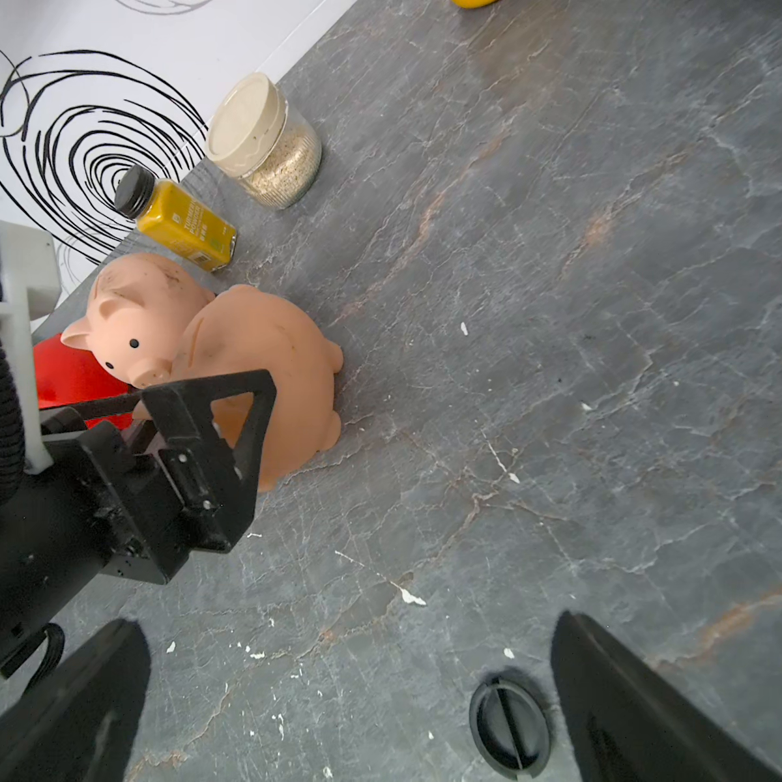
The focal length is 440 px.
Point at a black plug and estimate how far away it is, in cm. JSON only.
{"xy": [509, 728], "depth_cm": 19.8}
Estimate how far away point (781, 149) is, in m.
0.199
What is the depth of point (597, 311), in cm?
22.8
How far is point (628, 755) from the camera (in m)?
0.075
